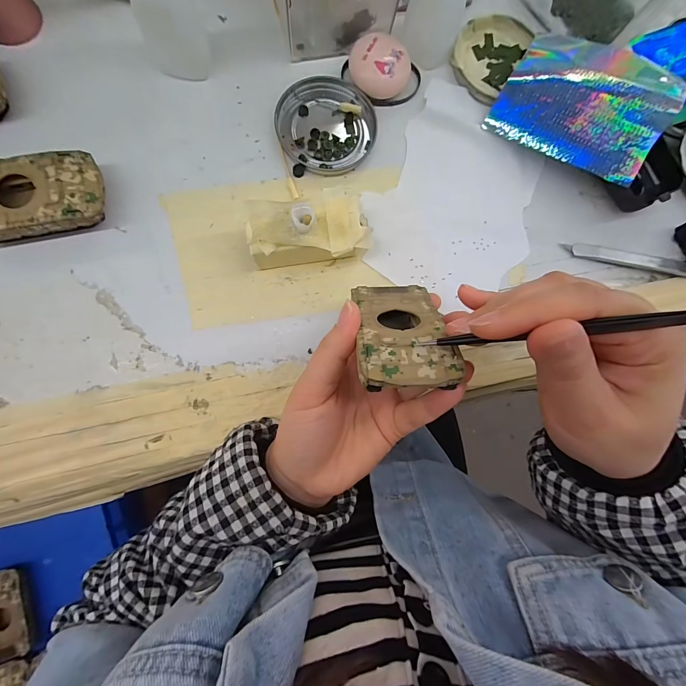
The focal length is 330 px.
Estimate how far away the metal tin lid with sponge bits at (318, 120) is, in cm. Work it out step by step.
Opposite edges: (274, 125), (377, 125)
Real size ≈ 8.3 cm
Apparent size = 377 - 274 = 103 px
Distance = focal length × real size / apparent size = 330 × 8.3 / 103 = 26.6 cm
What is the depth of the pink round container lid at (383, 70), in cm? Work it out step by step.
Opposite edges: (379, 32), (379, 99)
Real size ≈ 5.4 cm
Apparent size = 99 - 32 = 67 px
Distance = focal length × real size / apparent size = 330 × 5.4 / 67 = 26.6 cm
